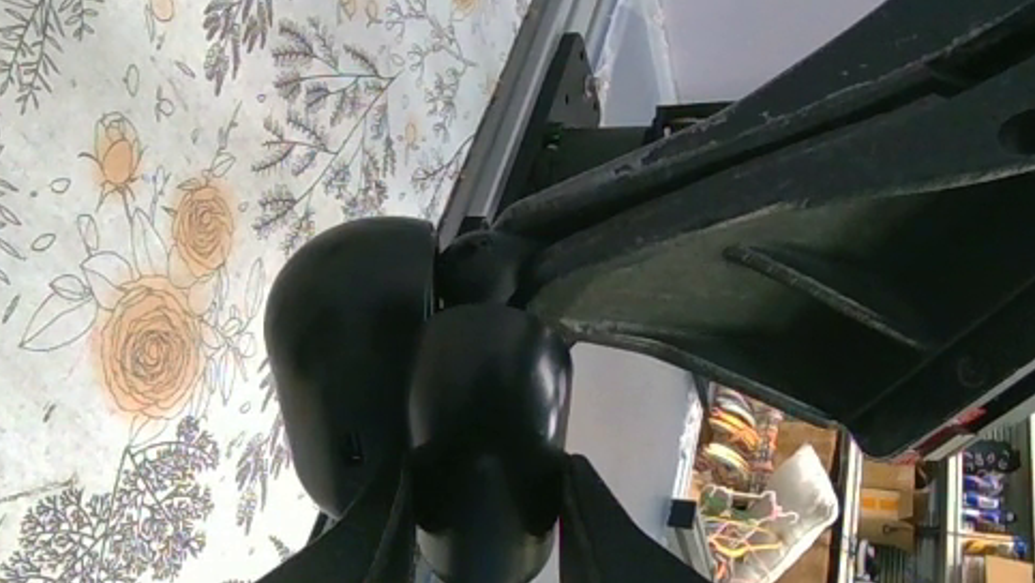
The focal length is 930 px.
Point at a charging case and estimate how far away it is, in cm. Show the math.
Location: (485, 436)
Endpoints: (409, 442), (563, 458)
Span in pixels = √((563 - 409)² + (458 - 442)²) = 155 px
True span ≈ 2.2 cm
Distance = focal length · true span / span in pixels = 930 · 2.2 / 155 = 13.2 cm
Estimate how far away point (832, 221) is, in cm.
14.6
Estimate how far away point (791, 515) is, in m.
3.257
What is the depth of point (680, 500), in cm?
91.6
